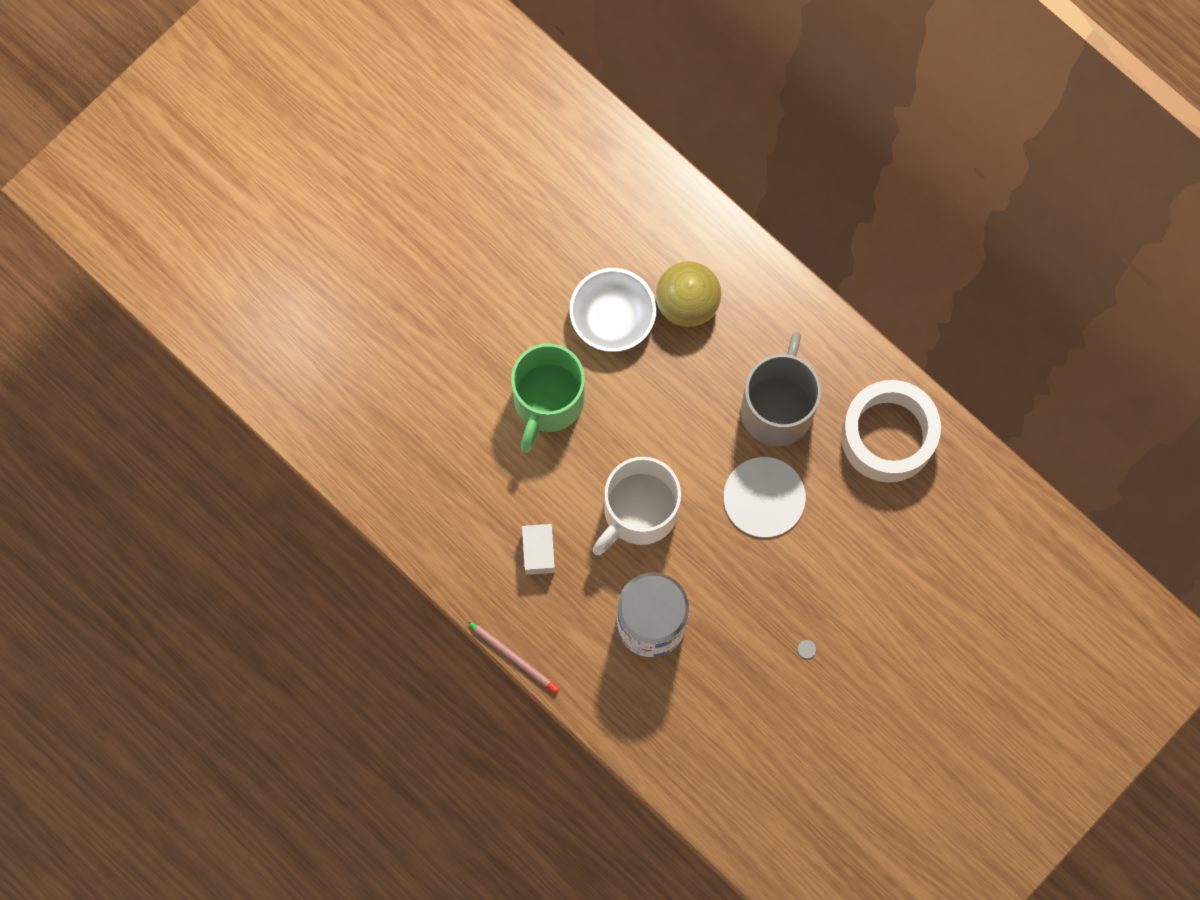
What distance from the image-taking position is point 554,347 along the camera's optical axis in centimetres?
276.3

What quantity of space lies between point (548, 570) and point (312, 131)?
56.9 cm

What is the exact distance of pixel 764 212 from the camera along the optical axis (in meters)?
3.630

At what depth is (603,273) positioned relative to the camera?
283.6 cm

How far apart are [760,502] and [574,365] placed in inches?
9.87

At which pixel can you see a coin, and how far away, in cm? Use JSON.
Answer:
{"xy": [806, 649], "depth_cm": 277.0}

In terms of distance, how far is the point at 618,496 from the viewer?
2.805 m

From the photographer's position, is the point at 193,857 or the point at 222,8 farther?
the point at 193,857

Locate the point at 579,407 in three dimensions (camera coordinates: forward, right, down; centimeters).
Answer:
(279.4, -2.2, -4.6)

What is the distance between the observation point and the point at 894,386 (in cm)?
278.7

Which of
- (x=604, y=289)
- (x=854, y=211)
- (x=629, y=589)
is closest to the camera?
(x=629, y=589)

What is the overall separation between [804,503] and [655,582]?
0.222 meters

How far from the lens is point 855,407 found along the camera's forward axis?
278.2 centimetres

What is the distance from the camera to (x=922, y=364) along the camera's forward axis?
362.4cm

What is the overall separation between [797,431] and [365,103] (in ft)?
2.027

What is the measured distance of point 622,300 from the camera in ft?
9.361

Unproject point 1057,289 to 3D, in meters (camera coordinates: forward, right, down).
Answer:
(2.999, 0.531, -0.186)

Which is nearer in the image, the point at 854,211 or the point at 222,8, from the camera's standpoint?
the point at 222,8
